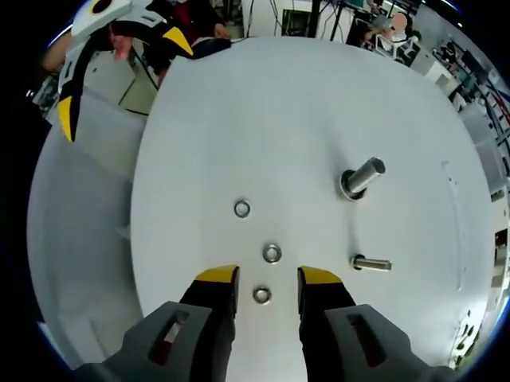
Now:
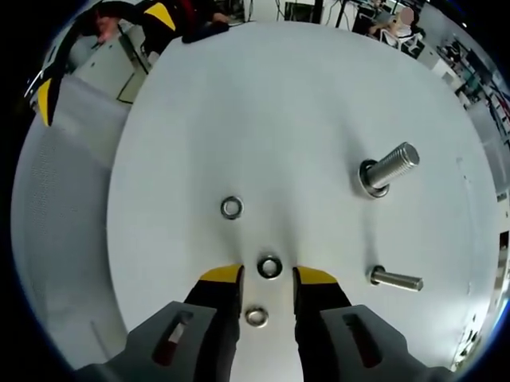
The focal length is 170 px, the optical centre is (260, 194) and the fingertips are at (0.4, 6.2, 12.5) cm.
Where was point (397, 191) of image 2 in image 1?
[376, 193]
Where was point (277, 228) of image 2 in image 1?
[278, 224]
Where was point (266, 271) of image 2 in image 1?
[269, 257]
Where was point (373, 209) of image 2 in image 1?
[354, 210]
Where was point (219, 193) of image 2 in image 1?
[230, 197]
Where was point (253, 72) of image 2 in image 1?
[254, 90]
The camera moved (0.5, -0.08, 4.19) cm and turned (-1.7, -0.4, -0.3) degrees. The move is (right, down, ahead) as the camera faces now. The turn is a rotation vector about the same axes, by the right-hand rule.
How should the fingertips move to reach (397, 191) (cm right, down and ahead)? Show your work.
In image 1: (376, 193)
Lens distortion: too large to triangulate
Depth ≈ 13.5 cm
Right of the camera ≈ 14.3 cm
Down from the camera ≈ -0.3 cm
From the fingertips = (right, down, depth) - fingertips = (14.3, -0.3, 13.5) - (0.4, 6.2, 12.5) = (13.9, -6.5, 1.0) cm
Between the fingers? no
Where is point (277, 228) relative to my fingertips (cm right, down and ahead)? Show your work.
In image 1: (278, 224)
Lens distortion: small
Without the rotation = (278, 224) rotated by (1.7, 0.4, 0.3) degrees = (279, 219)
Disparity in y = 219 - 228 = -9 px, too small to triangulate
Depth ≈ 13.1 cm
Right of the camera = (x - centre x) × depth / focal length = (277 - 260) × 13.1 / 170 = 1.3 cm
Down from the camera = (y - centre y) × depth / focal length = (228 - 194) × 13.1 / 170 = 2.6 cm
From the fingertips = (right, down, depth) - fingertips = (1.3, 2.6, 13.1) - (0.4, 6.2, 12.5) = (0.9, -3.6, 0.6) cm
Between the fingers? no
